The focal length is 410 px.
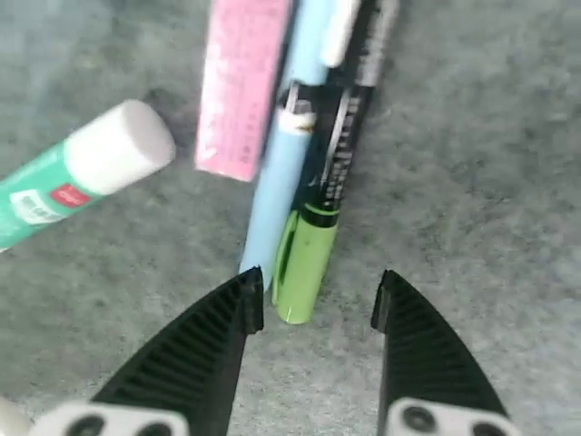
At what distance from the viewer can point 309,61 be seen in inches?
3.91

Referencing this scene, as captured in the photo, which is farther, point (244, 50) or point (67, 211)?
point (67, 211)

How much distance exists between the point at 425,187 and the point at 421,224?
0.013 metres

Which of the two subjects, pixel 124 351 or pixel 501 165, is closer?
pixel 501 165

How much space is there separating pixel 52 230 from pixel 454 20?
5.76 inches

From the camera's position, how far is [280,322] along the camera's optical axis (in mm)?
156

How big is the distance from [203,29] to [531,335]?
0.143 metres

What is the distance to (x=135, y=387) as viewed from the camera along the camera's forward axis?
0.081 metres

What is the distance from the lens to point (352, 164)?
12.2cm

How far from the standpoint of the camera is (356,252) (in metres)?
0.136

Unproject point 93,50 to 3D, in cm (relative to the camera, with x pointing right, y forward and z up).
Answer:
(-5.8, 11.7, 4.8)

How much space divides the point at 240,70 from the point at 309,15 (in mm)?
20

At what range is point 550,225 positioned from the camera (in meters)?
0.122

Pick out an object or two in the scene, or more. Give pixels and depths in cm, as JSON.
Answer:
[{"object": "pink eraser", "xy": [238, 86], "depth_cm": 10.1}, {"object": "green-capped marker", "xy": [313, 228], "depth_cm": 12.1}, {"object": "light blue pen", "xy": [282, 173], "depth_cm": 11.4}, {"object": "glue stick", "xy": [83, 173], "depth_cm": 11.5}]

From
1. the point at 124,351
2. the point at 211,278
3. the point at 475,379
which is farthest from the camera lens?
the point at 124,351

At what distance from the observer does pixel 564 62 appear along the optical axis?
0.102 meters

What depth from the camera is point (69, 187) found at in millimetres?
117

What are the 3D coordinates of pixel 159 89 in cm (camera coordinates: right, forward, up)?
(-4.1, 11.9, 3.7)
